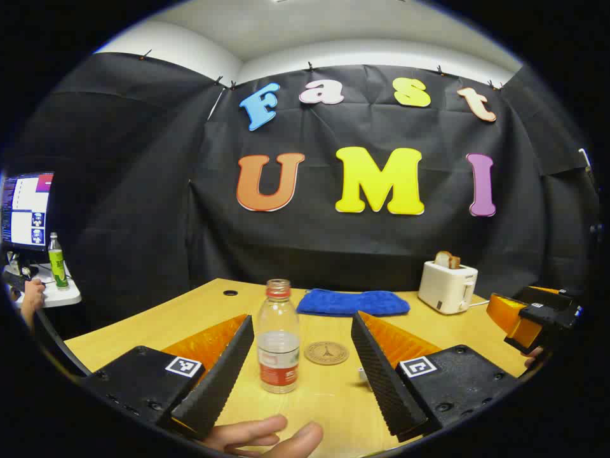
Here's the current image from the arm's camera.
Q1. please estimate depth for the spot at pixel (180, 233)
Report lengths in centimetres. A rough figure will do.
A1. Roughly 74 cm from the viewpoint.

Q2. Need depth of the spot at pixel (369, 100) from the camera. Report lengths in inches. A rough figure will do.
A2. 26 in from the camera.

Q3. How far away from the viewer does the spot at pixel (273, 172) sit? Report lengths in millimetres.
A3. 746 mm, roughly.

